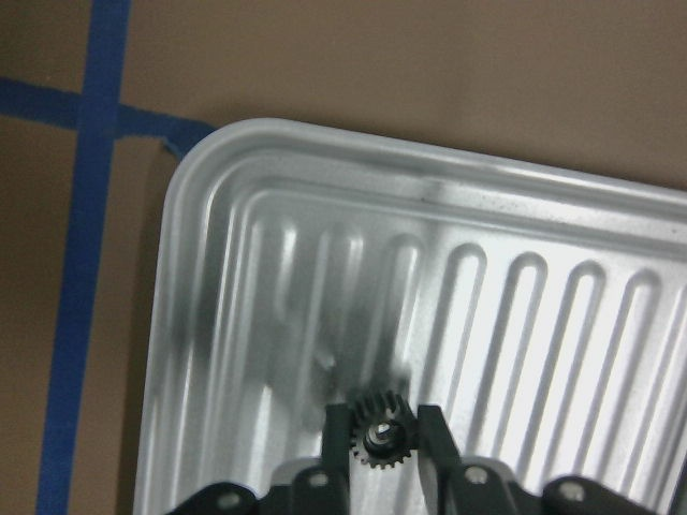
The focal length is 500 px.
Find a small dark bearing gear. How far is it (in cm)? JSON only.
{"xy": [384, 423], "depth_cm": 15.0}
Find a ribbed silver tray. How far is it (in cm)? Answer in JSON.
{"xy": [335, 263], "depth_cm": 15.4}
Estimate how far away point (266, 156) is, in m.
0.145
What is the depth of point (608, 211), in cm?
15.8
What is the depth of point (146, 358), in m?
0.157
